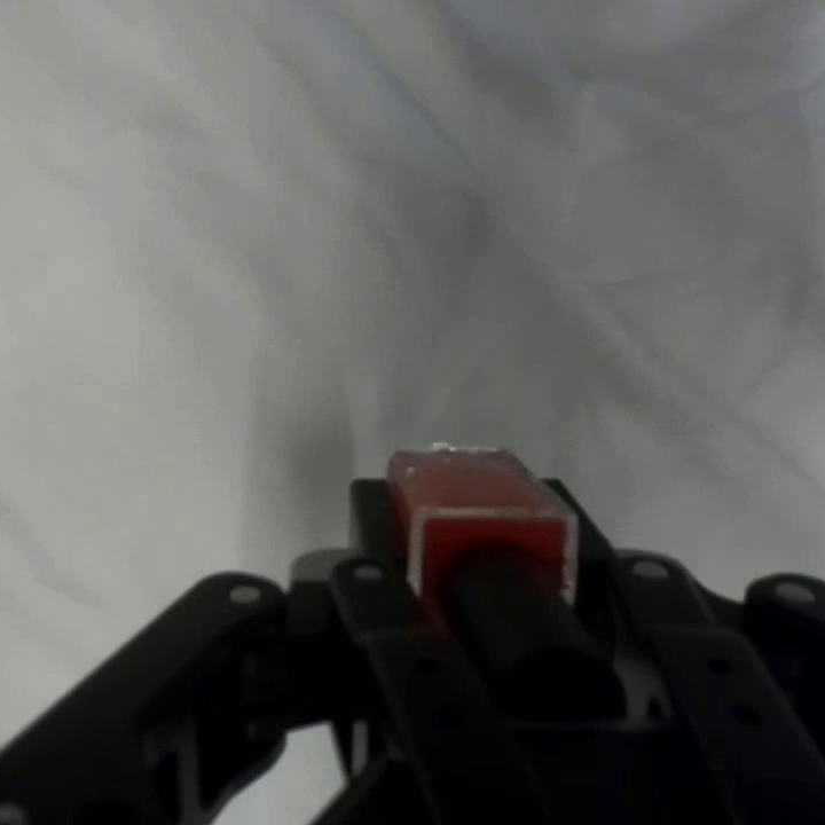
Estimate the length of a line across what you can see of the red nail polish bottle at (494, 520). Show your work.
True span ≈ 2.8 cm
Edge pixels: (403, 530), (572, 512)
Apparent span = √((572 − 403)² + (530 − 512)²) = 170 px
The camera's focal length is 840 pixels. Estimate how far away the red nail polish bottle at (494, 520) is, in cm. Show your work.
Distance from the camera = focal length × true span ÷ apparent span = 840 × 2.8 ÷ 170 = 13.8 cm
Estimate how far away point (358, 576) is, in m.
0.12
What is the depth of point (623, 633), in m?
0.12
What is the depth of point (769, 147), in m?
0.19
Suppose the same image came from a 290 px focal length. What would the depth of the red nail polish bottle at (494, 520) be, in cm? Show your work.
Distance from the camera = focal length × true span ÷ apparent span = 290 × 2.8 ÷ 170 = 4.8 cm
